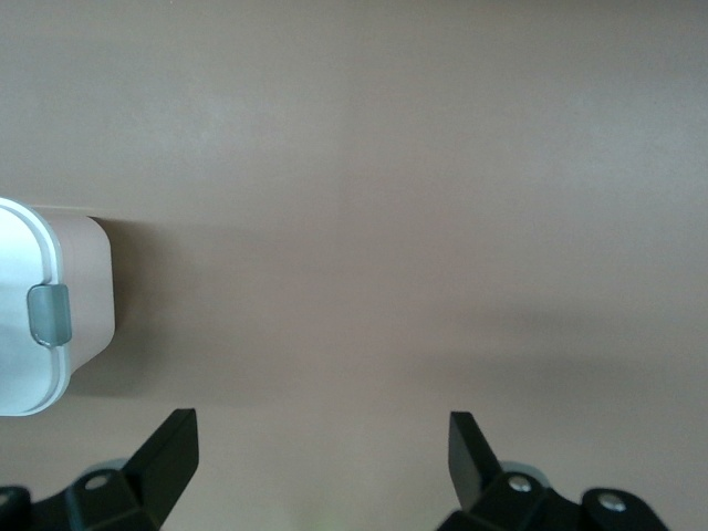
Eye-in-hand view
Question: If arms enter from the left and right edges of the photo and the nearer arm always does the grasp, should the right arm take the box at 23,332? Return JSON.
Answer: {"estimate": "no"}

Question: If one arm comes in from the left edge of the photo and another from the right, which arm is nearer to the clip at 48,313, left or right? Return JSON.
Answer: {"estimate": "left"}

